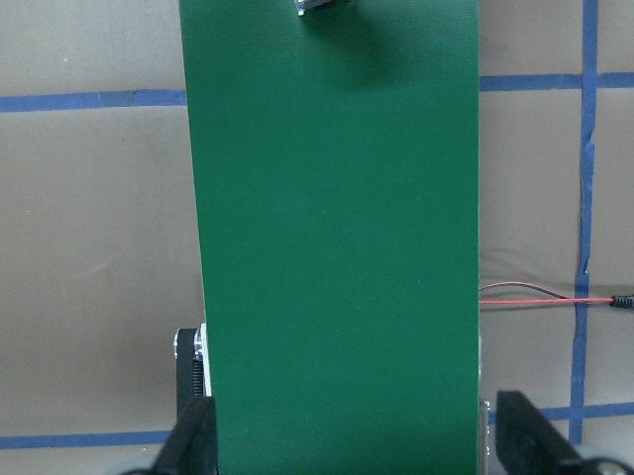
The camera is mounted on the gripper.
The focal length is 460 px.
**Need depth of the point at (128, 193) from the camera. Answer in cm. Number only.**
31.0

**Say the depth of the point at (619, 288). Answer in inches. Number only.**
12.8

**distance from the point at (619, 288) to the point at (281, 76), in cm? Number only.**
27.5

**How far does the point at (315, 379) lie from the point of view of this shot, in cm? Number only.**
25.4

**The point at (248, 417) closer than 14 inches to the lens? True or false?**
True.

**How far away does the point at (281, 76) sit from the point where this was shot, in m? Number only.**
0.231

